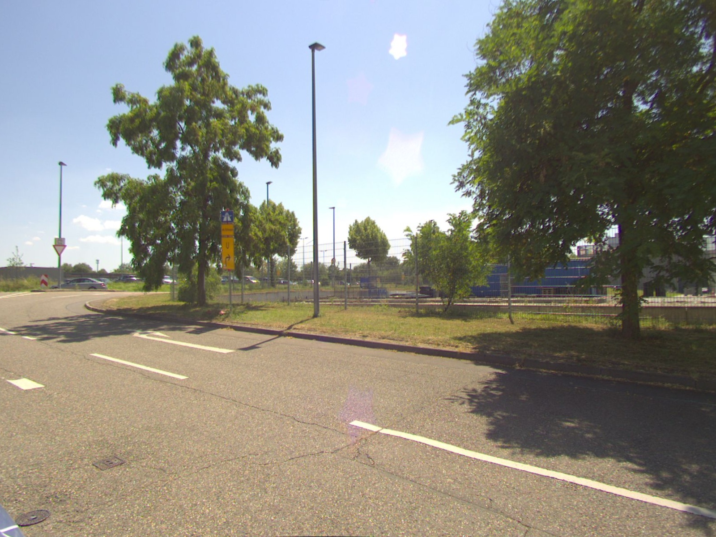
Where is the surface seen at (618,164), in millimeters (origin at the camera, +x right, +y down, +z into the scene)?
(3245, -1262, 5836)

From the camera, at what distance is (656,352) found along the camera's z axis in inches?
299

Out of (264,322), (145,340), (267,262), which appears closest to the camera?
(145,340)

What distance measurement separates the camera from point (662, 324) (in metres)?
10.4

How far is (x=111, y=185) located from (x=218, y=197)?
481 cm

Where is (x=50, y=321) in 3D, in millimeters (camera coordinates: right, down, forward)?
(-10067, 1689, 13933)

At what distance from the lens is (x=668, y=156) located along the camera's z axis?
744 cm

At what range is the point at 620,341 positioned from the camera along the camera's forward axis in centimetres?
836

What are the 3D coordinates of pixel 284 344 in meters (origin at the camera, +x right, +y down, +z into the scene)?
(-1.62, 1.62, 9.70)

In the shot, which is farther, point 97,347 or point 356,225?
point 356,225

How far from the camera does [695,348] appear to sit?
7830 mm

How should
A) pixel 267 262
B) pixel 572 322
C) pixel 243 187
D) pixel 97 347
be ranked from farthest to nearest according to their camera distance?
pixel 243 187, pixel 267 262, pixel 572 322, pixel 97 347

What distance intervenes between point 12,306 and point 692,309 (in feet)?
81.4

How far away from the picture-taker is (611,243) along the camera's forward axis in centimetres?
598

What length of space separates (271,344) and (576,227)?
624 centimetres

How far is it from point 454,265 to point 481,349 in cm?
415

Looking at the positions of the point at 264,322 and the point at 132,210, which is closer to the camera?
the point at 264,322

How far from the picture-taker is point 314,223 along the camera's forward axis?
12.1 meters

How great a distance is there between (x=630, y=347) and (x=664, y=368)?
137 centimetres

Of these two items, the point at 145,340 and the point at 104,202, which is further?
the point at 104,202

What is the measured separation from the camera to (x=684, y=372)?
642 centimetres

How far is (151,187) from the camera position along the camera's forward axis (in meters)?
16.3

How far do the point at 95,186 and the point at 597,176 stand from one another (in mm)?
15513
